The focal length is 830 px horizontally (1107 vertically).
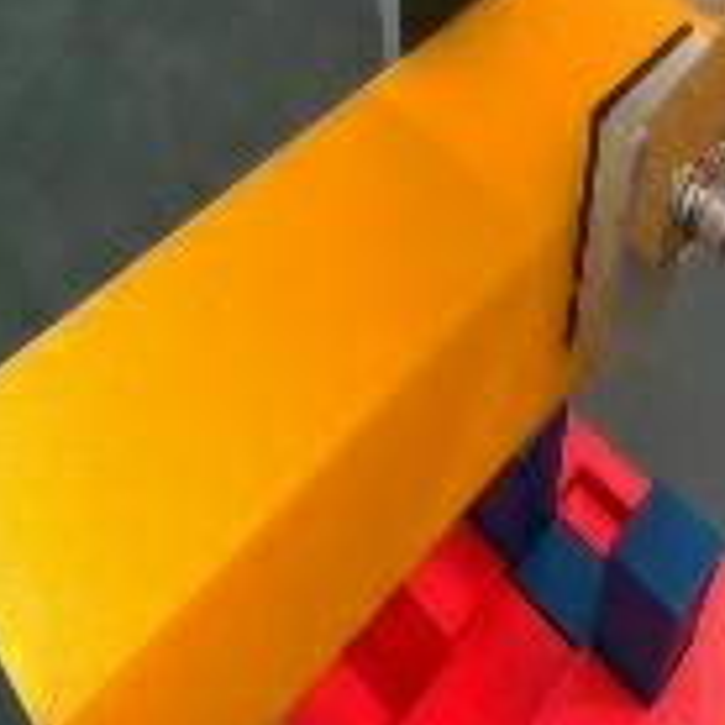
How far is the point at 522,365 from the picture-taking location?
5.46 inches

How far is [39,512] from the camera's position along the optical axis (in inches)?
4.33

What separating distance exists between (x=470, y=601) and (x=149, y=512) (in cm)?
23.8

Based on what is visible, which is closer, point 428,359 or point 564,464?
point 428,359

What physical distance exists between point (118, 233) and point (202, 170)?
51 millimetres

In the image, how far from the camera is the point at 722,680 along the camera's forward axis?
0.985ft

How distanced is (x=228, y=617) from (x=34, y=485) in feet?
0.093

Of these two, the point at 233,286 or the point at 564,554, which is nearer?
the point at 233,286

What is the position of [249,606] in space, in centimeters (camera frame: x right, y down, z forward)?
(-1.5, 2.4, 11.1)

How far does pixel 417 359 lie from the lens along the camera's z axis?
0.388ft

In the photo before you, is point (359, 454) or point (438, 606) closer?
point (359, 454)

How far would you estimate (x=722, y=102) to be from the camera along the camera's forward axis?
0.377 feet

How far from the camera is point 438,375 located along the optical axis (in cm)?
12.2

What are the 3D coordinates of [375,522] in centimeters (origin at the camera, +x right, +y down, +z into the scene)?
(0.2, 1.8, 12.5)

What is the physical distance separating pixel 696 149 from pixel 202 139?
371 millimetres

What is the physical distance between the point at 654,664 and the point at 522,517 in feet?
0.220

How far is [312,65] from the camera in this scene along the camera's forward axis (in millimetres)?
486

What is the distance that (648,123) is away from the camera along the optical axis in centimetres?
11.3

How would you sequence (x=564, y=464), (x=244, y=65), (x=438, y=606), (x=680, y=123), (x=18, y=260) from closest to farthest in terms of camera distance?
(x=680, y=123)
(x=438, y=606)
(x=564, y=464)
(x=18, y=260)
(x=244, y=65)

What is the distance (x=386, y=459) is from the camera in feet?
0.396

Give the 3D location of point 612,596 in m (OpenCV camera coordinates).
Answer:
(0.089, 0.063, 0.284)

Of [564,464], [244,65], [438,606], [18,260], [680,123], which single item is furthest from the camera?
[244,65]

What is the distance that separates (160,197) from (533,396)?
33.5 cm
